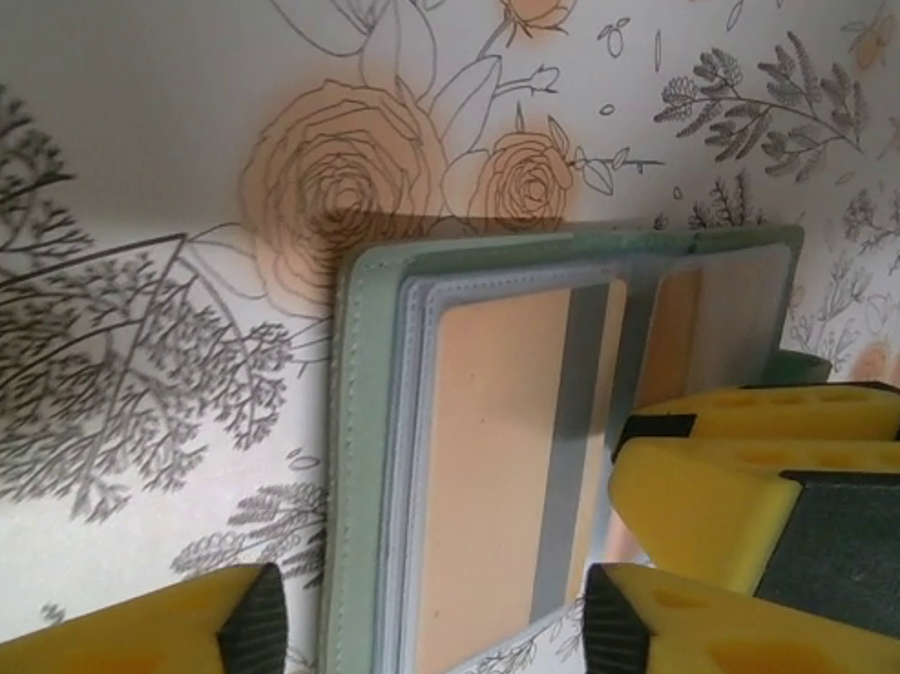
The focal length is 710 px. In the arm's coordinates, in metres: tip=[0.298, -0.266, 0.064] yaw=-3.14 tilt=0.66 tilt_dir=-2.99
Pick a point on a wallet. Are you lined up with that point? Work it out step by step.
Wallet: pixel (495, 362)
Where the gripper would land if lowered straight down: (272, 451)
Offset right in the image ~ 0.043 m
Offset up in the image ~ 0.010 m
Image right, in the arm's axes = (cos(yaw), sin(yaw)) = (cos(-3.14), sin(-3.14)) = (-1.000, -0.002)
Image up, in the arm's axes = (-sin(yaw), cos(yaw)) = (0.002, -1.000)
Move = offset right * image right + offset up * image up = 0.043 * (-1.000, -0.002) + 0.010 * (0.002, -1.000) = (-0.043, -0.010) m
Goal = tip + move = (0.298, -0.266) + (-0.043, -0.010) = (0.255, -0.276) m
Distance to move = sqrt((-0.043)**2 + (-0.010)**2) = 0.044 m
Lined up (within 0.02 m)? 0.044 >= 0.02, so no
